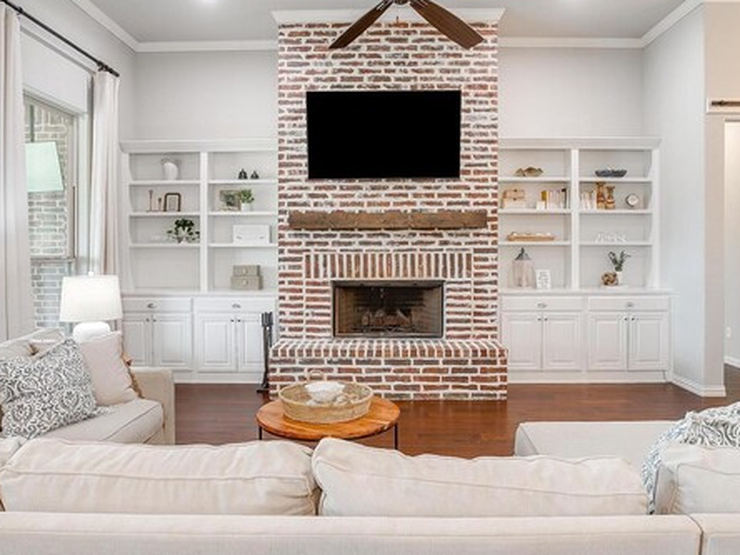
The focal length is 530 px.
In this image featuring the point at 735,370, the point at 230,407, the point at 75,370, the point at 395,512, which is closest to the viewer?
the point at 395,512

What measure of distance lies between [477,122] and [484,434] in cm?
265

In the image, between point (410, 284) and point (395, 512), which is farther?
point (410, 284)

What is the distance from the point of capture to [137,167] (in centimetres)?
548

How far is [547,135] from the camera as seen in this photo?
5.26m

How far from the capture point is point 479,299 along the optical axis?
4.75m

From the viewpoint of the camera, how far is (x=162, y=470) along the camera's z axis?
1225 millimetres

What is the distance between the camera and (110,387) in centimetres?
284

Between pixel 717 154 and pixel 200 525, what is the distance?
4805 mm

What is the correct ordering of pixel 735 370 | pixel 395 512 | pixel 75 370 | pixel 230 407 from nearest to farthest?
pixel 395 512
pixel 75 370
pixel 230 407
pixel 735 370

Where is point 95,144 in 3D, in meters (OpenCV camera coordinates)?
(-2.36, -1.16, 4.70)

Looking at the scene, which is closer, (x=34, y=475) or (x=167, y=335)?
(x=34, y=475)

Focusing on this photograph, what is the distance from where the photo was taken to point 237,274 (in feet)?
17.6

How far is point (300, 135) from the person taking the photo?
4740 mm

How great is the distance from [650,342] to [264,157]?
415 centimetres

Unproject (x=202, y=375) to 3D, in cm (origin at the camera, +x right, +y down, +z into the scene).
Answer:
(-156, 91, 512)

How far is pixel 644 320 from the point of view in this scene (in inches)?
190

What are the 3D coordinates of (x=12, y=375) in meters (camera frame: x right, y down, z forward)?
(-1.52, 0.42, 2.39)

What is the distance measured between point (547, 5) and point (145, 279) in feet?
15.3

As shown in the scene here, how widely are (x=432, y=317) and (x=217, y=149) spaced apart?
263 centimetres

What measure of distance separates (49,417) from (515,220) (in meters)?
4.25

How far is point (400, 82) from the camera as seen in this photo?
460 centimetres

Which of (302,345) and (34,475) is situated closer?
(34,475)
